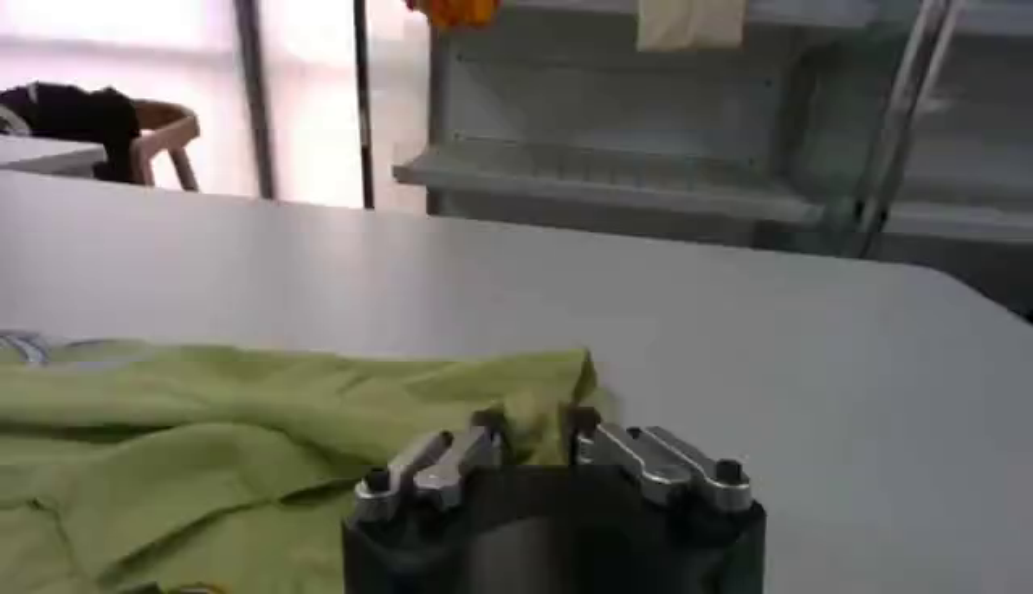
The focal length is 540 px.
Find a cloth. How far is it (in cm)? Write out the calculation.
Pixel: (701, 31)
Edge pixels: (638, 25), (743, 25)
Span in pixels = 743 - 638 = 105 px
Actual span ≈ 18.9 cm
Depth = focal length × actual span / span in pixels = 540 × 18.9 / 105 = 97.2 cm
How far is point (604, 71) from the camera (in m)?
1.36
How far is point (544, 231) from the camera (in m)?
0.60
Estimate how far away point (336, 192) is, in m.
1.86
